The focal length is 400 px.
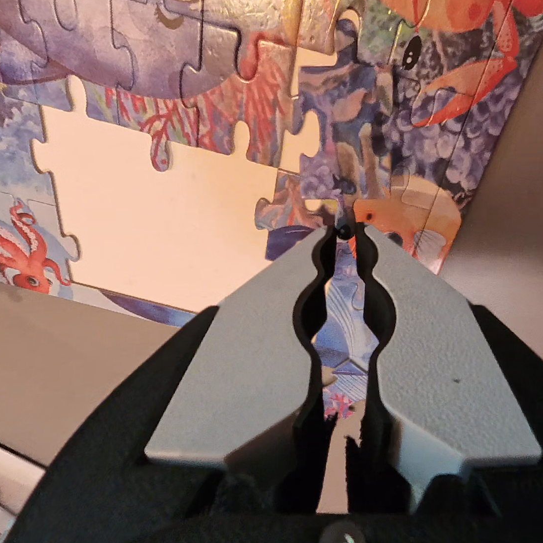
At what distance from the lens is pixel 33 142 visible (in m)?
0.202

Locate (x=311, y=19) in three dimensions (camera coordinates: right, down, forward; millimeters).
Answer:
(15, -89, 140)

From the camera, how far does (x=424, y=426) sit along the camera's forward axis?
63 mm

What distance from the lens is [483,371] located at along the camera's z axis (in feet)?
0.234

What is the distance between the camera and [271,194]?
18.1 centimetres

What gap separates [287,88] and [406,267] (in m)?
0.090

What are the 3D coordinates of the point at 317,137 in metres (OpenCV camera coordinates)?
(0.020, -0.054, 0.161)

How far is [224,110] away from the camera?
0.547 feet

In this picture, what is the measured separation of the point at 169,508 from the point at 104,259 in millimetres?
185

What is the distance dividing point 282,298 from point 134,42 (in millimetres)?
125

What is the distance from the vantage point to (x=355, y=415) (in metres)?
0.243

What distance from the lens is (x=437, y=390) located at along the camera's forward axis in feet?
0.228

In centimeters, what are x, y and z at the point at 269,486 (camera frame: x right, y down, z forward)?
(0.0, 3.9, 7.3)

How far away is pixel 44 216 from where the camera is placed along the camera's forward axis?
0.728 feet

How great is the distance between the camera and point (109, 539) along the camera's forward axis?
2.32 inches
